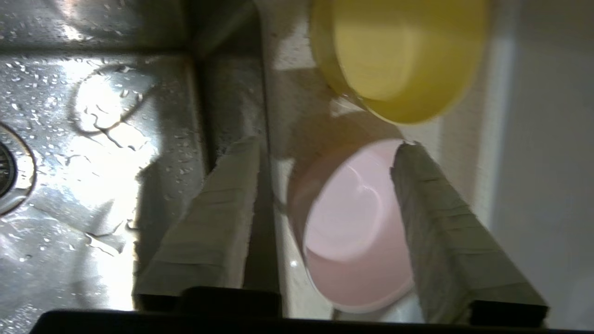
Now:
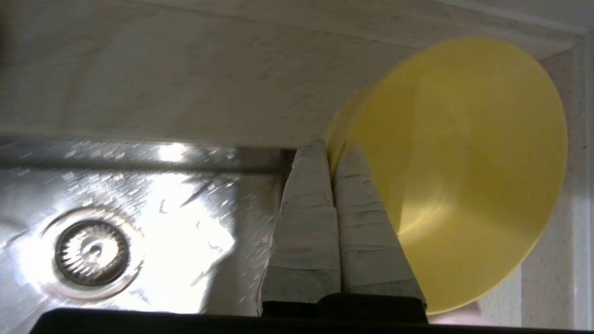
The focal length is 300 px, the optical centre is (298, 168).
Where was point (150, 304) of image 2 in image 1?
[59, 224]
